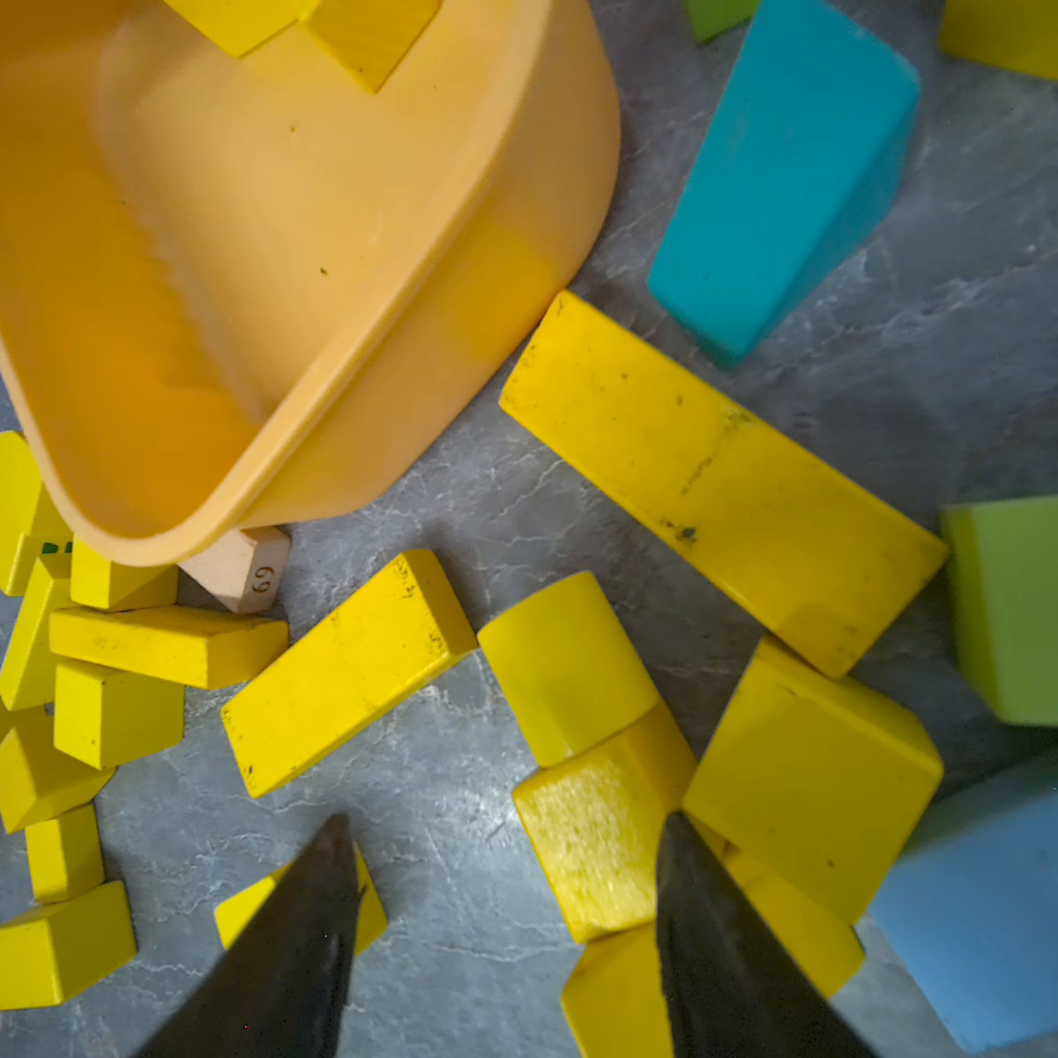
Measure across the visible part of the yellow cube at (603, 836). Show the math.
Actual size ≈ 3.1 cm
Edge pixels: (541, 864), (680, 803)
Apparent size = √((680 - 541)² + (864 - 803)²) = 152 px
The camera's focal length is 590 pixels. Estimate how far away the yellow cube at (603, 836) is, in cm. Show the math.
Depth = focal length · actual size / apparent size = 590 · 3.1 / 152 = 12.0 cm
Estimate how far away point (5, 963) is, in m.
0.232
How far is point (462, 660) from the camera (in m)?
0.164
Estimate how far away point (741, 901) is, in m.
0.078
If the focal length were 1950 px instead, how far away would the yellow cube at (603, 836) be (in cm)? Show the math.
Depth = focal length · actual size / apparent size = 1950 · 3.1 / 152 = 39.8 cm
